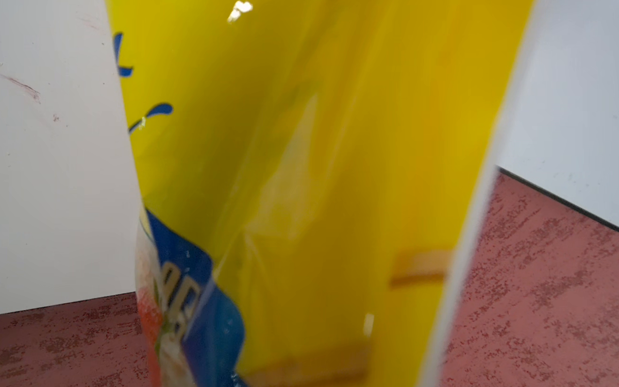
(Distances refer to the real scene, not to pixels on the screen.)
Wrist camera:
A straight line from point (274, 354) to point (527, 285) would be 44.3cm long.
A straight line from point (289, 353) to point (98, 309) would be 50.8cm long.
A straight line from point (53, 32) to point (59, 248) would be 26.4cm long.
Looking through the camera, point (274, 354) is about 20.5cm away.
